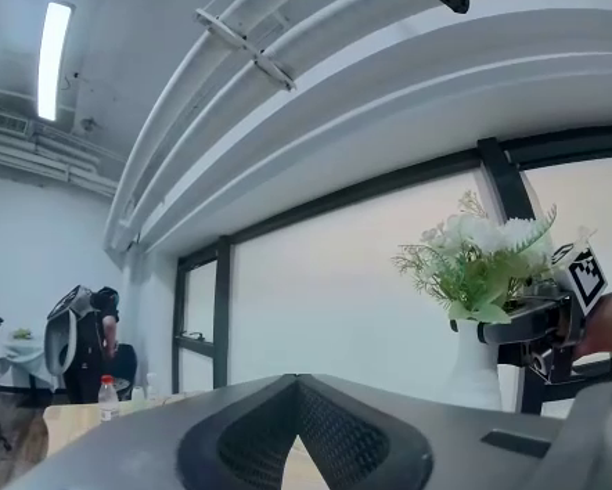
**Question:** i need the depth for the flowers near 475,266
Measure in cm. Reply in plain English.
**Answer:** The camera depth at the flowers near 475,266 is 18.4 cm.

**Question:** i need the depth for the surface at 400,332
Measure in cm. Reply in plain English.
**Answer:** The camera depth at the surface at 400,332 is 77.4 cm.

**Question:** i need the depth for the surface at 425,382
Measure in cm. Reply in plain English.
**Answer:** The camera depth at the surface at 425,382 is 65.4 cm.

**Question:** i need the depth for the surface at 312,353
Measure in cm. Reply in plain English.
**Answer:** The camera depth at the surface at 312,353 is 97.7 cm.

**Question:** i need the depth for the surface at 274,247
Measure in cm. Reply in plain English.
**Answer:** The camera depth at the surface at 274,247 is 133.3 cm.

